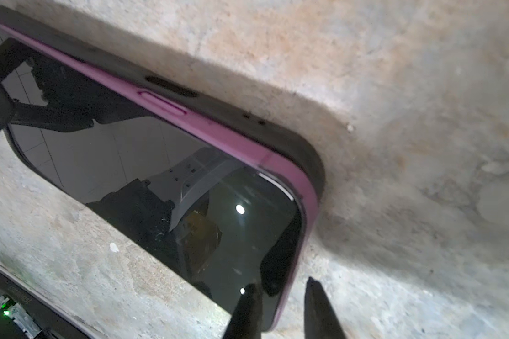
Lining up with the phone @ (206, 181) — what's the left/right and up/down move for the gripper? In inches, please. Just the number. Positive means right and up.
-0.8, 1.1
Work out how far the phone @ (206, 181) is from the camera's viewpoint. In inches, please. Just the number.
3.9
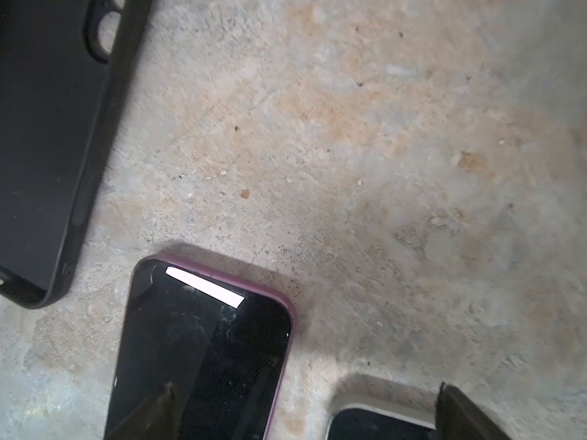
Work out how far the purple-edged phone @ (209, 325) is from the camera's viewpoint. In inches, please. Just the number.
4.9
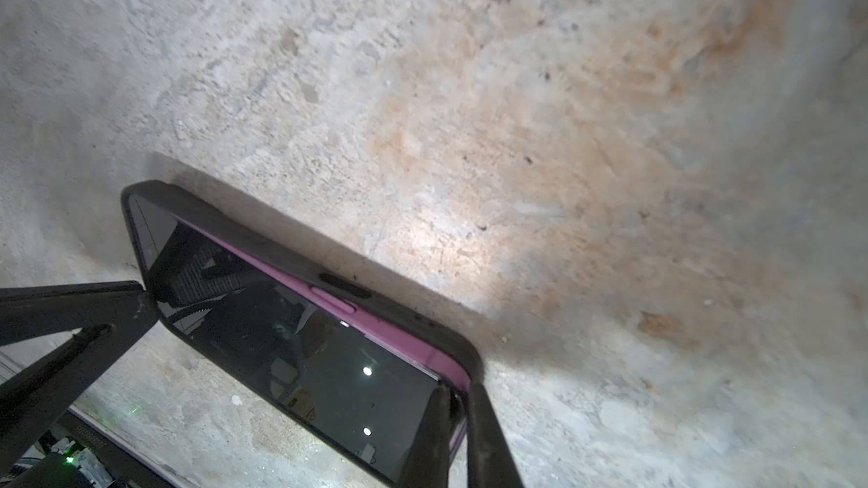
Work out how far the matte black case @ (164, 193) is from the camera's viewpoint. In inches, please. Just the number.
4.9
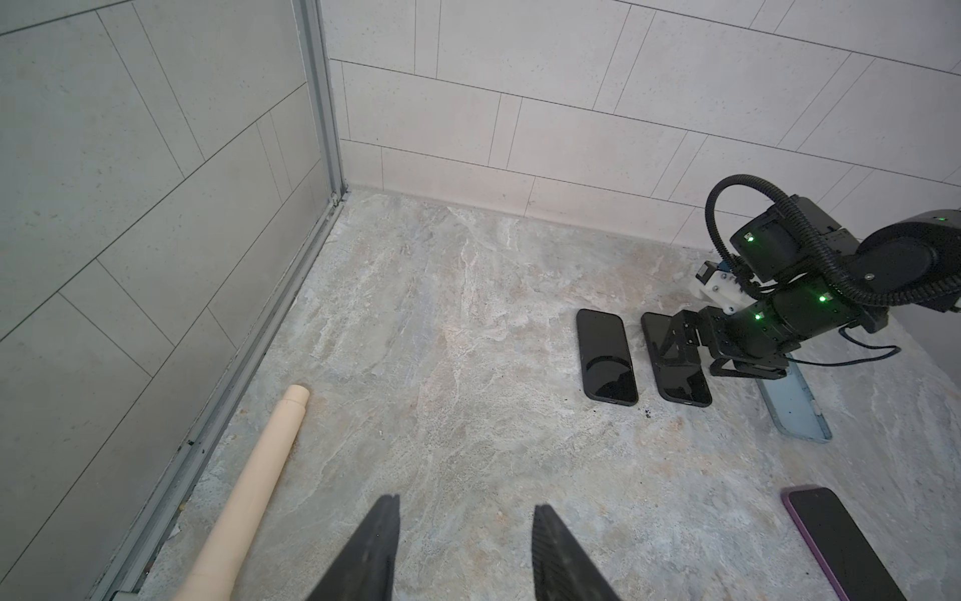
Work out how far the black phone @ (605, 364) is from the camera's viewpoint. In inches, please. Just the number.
19.2
